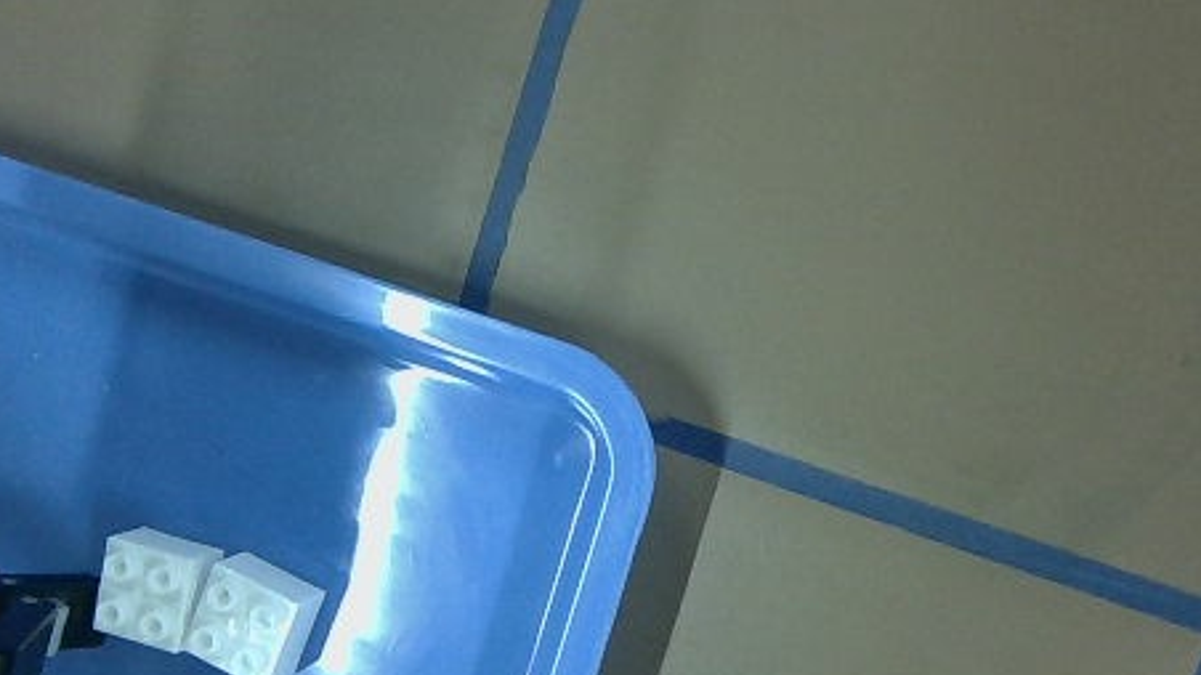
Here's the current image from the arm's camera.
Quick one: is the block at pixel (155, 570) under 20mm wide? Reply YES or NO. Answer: NO
